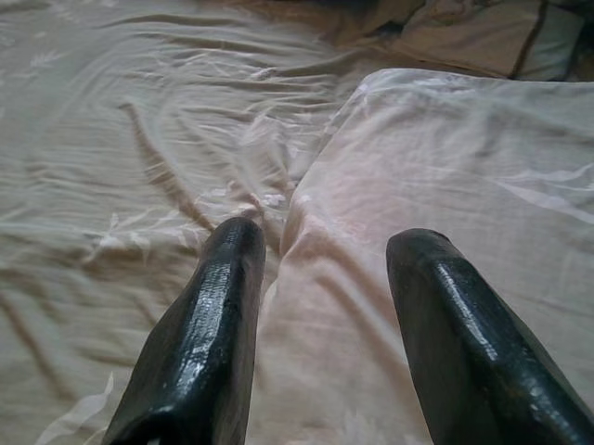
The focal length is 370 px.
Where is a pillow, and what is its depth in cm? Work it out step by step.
Location: (516, 39)
Edges: (406, 25), (575, 45)
Span in the image = √((575 − 406)² + (45 − 25)²) = 170 px
Real span ≈ 29.2 cm
Depth = focal length × real span / span in the image = 370 × 29.2 / 170 = 63.6 cm
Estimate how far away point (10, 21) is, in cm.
71.3
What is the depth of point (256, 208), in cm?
42.2
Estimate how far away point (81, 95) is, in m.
0.57
